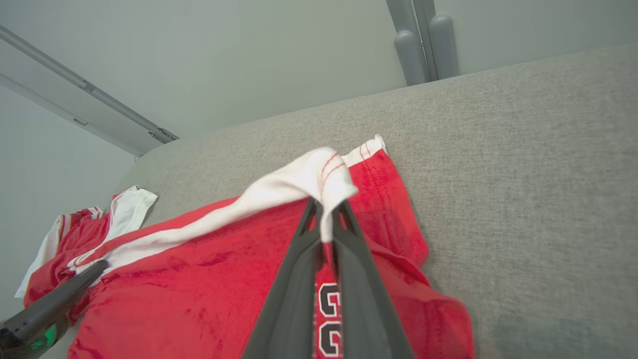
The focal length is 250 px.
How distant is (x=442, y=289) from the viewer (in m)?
0.120

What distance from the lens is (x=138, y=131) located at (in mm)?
871

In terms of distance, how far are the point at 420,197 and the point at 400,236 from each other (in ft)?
0.090

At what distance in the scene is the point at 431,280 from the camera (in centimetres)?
12.4

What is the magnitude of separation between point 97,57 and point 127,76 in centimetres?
7.8

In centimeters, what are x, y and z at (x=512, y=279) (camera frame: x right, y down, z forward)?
(8.8, 4.5, 10.7)

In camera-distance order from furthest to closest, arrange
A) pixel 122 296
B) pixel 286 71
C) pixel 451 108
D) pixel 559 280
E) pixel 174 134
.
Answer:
pixel 174 134 > pixel 286 71 > pixel 122 296 > pixel 451 108 > pixel 559 280

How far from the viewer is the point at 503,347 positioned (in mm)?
98

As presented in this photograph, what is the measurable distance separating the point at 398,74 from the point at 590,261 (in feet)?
1.556

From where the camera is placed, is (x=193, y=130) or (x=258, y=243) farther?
(x=193, y=130)

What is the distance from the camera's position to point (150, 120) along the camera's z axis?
0.881m

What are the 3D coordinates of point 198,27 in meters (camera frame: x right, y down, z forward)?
(-0.247, -0.314, 0.497)

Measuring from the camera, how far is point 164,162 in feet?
1.358

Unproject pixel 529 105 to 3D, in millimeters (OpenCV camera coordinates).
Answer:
(129, -45, 144)

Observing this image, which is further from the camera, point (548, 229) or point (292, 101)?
point (292, 101)

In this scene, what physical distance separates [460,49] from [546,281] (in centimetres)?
44.6

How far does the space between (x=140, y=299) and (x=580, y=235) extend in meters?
0.297

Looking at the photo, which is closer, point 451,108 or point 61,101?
point 451,108

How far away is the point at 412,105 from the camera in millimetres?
193

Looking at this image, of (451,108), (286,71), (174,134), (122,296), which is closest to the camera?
(451,108)

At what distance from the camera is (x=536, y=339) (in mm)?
94

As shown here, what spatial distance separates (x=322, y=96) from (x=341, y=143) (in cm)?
42.6

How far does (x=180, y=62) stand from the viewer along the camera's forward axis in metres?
0.598
